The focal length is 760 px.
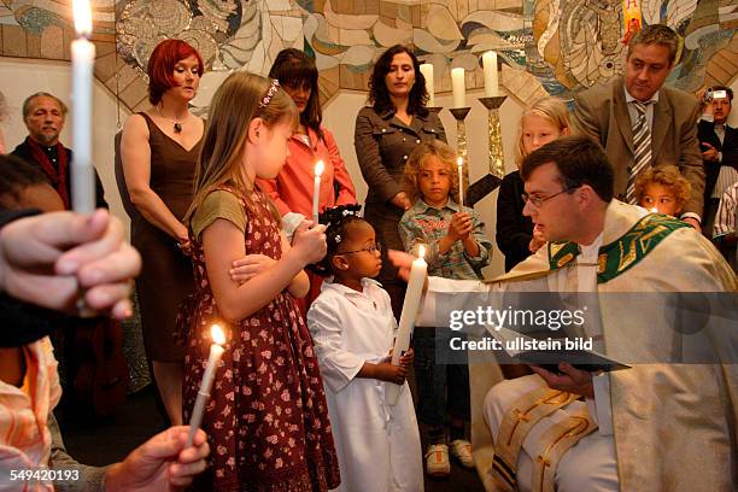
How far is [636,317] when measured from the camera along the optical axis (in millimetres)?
2697

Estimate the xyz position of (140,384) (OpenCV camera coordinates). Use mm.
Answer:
(-1734, 1048, 5805)

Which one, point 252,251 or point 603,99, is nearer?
point 252,251

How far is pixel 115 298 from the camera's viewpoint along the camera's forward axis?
67cm

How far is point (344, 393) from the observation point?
10.6 ft

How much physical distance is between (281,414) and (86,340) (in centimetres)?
276

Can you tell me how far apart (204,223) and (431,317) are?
141 centimetres

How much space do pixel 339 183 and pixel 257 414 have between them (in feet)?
6.60

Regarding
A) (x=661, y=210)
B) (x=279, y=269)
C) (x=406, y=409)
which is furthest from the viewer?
(x=661, y=210)

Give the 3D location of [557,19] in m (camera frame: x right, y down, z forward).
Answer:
(1.67, -2.00, 6.78)

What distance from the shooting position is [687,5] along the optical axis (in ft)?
20.5

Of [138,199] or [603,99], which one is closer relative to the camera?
[138,199]

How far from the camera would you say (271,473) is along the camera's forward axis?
2428 mm

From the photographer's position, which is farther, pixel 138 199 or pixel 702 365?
pixel 138 199

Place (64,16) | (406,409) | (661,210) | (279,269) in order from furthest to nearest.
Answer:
1. (64,16)
2. (661,210)
3. (406,409)
4. (279,269)

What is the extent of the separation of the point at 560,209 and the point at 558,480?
38.7 inches

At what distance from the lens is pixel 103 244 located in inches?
26.7

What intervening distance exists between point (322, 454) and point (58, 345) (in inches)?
125

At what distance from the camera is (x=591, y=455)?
2.67 metres

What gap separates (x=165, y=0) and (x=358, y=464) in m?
4.20

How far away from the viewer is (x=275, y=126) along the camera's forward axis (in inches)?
105

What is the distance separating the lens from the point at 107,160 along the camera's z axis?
18.9ft

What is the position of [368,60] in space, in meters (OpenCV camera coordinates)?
(-0.01, -1.71, 7.05)
